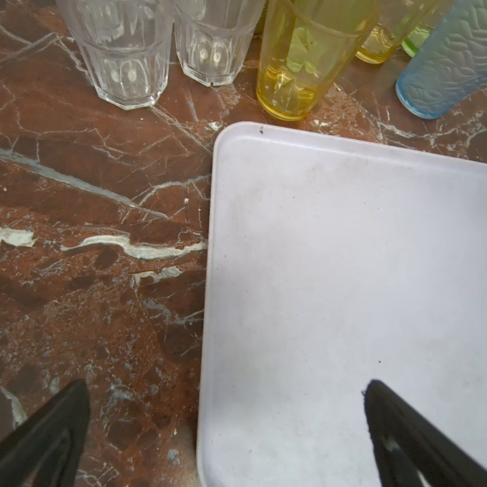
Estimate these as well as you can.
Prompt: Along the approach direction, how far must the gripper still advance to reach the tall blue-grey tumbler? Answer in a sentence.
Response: The fingertips would come level with the tall blue-grey tumbler after a forward move of 0.222 meters.

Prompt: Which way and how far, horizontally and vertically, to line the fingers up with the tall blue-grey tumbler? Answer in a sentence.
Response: The horizontal and vertical correction to target the tall blue-grey tumbler is 0.225 meters to the right and 0.134 meters up.

